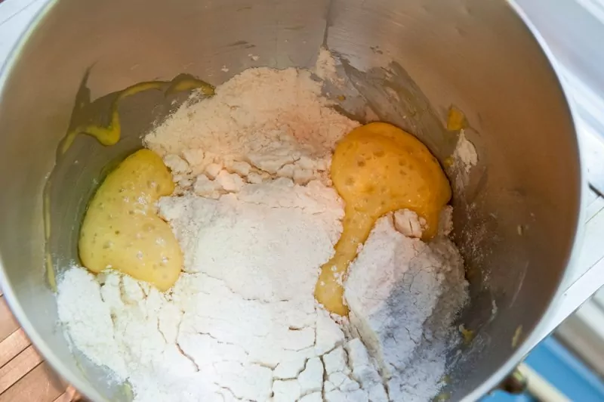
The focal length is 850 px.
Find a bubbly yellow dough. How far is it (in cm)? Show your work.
Pixel: (378, 192)
Edges: (322, 304), (410, 134)
Apparent size = sqrt((410 - 322)**2 + (304 - 134)**2) = 191 px
True size ~ 7.5 cm
Distance = focal length * true size / apparent size = 850 * 7.5 / 191 = 33.4 cm
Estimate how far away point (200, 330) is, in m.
0.314
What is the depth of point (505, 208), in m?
0.304
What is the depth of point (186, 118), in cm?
33.9
